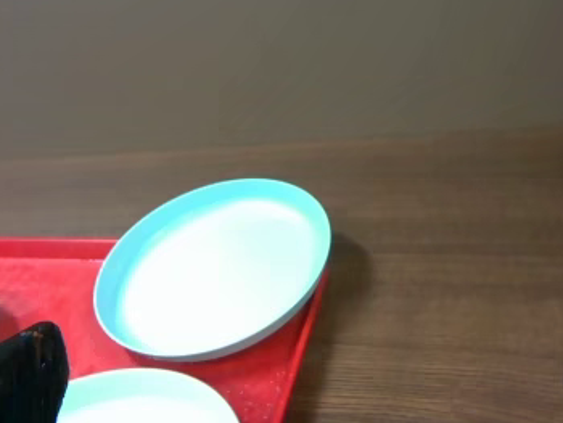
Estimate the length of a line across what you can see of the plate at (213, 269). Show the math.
Real size ≈ 17.8 cm
Edges: (102, 327), (325, 215)
Apparent size = √((325 - 102)² + (327 - 215)²) = 250 px
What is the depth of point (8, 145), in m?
0.741
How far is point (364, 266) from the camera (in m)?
0.408
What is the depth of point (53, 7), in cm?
63.1
